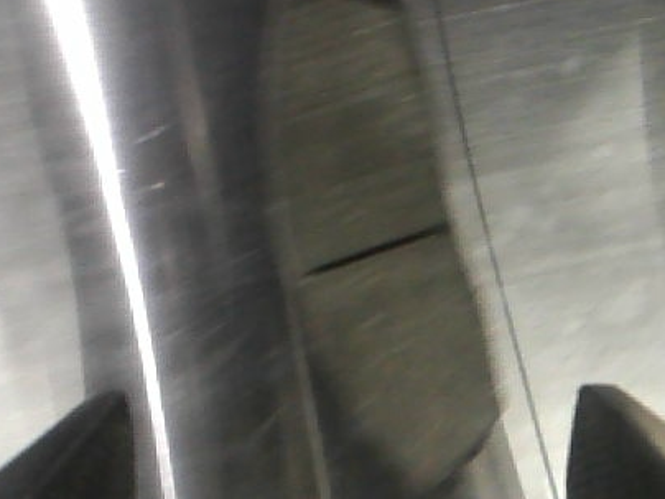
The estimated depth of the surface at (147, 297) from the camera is 170 millimetres.
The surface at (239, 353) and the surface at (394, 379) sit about 34 millimetres from each other.
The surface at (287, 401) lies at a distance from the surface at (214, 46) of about 77 millimetres.
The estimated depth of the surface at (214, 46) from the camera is 167 millimetres.
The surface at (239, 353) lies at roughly 174 millimetres from the camera.
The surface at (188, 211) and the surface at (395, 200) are 43 millimetres apart.
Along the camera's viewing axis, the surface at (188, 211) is 169 millimetres out.
